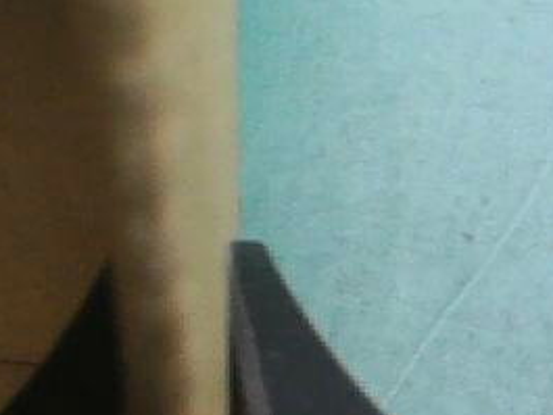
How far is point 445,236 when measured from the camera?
22.7 centimetres

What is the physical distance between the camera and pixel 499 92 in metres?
0.240

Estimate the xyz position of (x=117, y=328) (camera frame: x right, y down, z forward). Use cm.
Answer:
(-1.5, 1.1, 10.0)

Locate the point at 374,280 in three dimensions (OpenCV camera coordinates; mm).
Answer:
(20, 15, 224)

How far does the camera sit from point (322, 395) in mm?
90

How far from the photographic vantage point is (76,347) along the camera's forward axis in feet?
0.310

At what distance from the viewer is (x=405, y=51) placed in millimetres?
245

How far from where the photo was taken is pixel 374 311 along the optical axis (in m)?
0.222

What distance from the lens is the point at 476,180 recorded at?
0.761 feet

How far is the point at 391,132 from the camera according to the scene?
237 mm

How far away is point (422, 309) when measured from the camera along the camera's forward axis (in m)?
0.222

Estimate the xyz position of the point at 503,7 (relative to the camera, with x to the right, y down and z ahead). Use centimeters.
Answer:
(5.4, -4.8, 24.8)
